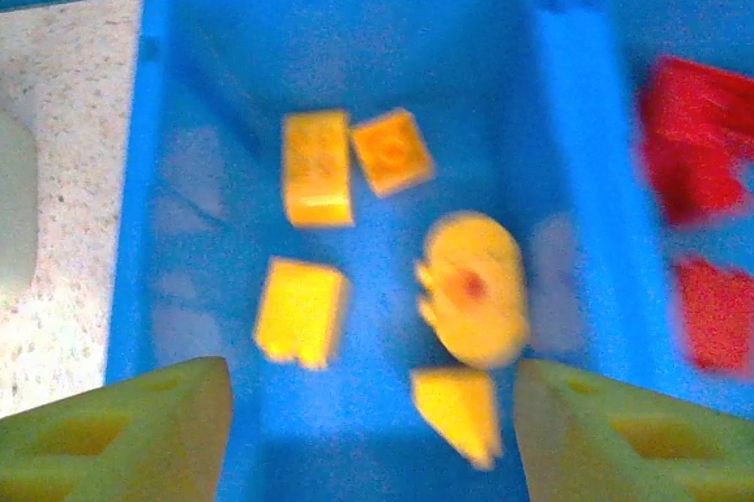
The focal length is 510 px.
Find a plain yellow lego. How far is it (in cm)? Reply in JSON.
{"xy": [304, 295], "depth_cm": 22.8}
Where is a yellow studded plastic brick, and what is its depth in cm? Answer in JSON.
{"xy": [455, 399], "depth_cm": 20.7}
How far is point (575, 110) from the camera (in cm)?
15.6
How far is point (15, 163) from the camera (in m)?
0.29
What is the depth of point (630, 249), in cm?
14.1
